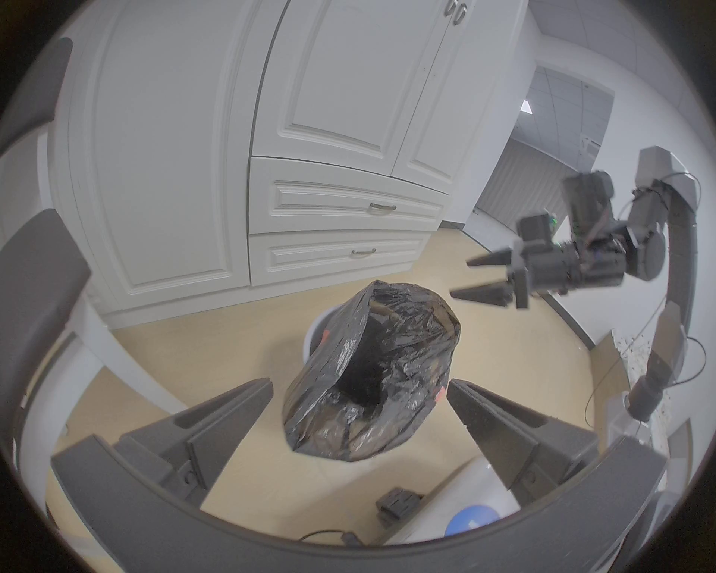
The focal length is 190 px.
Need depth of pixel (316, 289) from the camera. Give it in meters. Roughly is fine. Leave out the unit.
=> 0.73
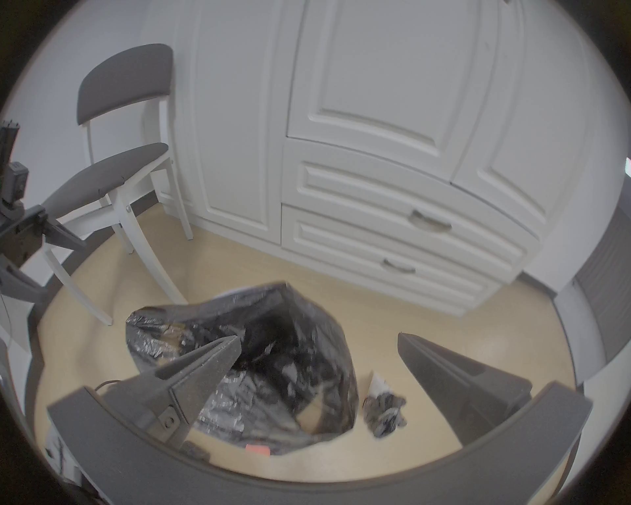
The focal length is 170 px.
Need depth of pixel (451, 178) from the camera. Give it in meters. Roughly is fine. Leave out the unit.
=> 0.30
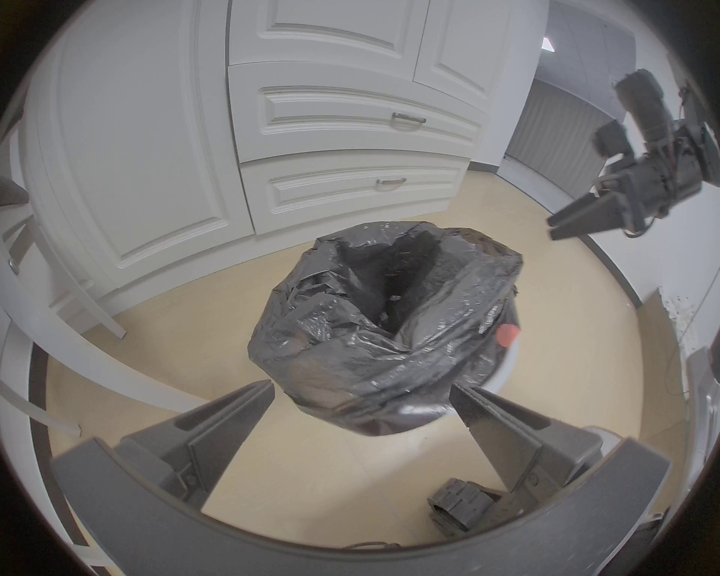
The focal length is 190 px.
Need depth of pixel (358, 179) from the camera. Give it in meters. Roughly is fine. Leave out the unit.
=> 0.48
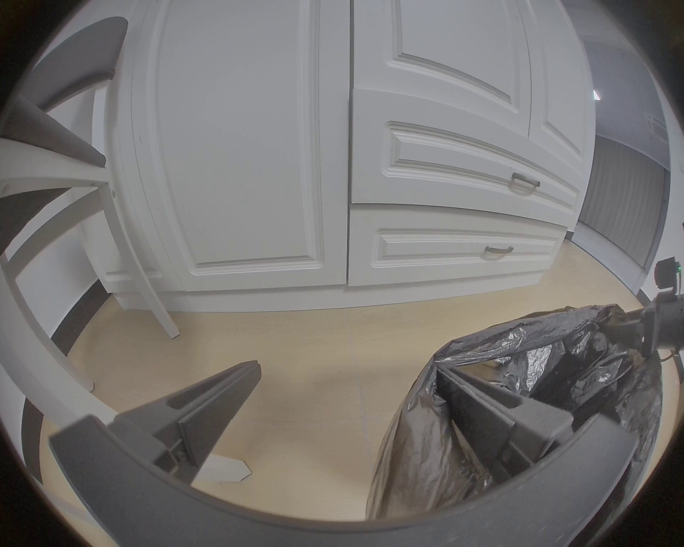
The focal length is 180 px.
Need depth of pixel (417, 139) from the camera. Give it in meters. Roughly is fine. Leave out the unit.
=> 0.24
